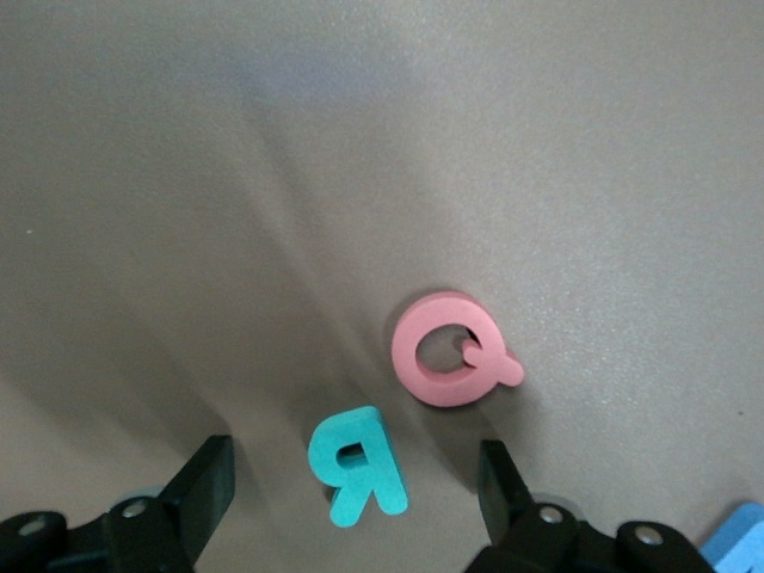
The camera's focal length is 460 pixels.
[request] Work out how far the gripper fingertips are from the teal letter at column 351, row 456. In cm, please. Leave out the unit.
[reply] 2.2
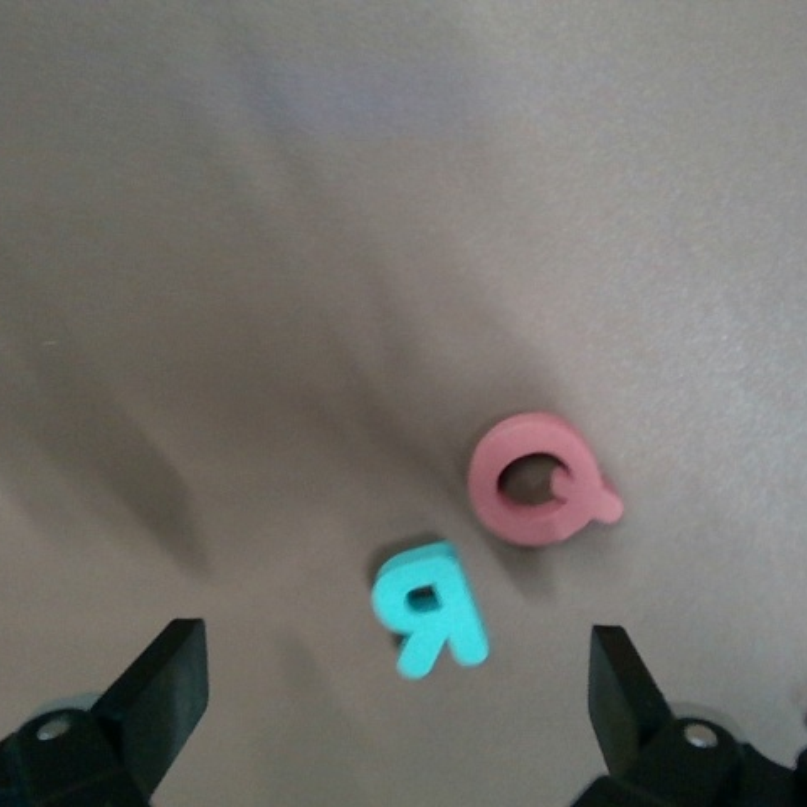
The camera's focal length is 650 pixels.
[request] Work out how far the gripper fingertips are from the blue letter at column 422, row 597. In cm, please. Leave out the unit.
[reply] 1.8
